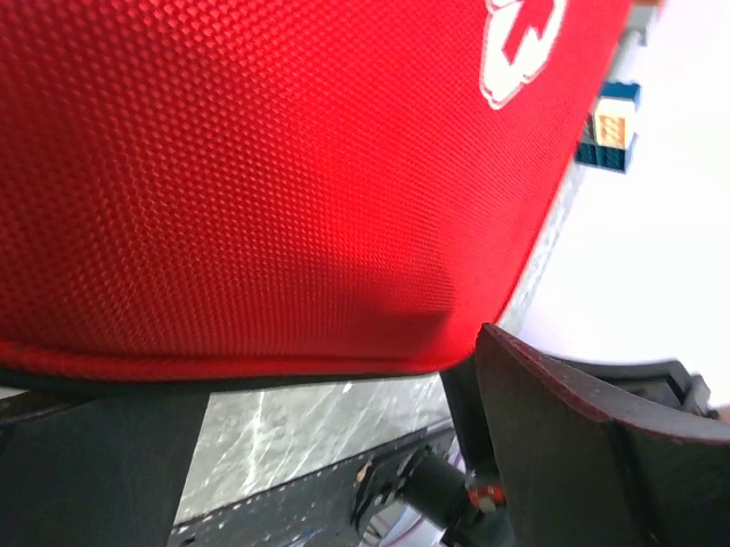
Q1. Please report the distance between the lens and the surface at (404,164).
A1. 11.5 centimeters

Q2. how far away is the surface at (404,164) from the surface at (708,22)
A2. 76.6 centimeters

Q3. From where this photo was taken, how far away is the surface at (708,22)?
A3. 62.1 centimeters

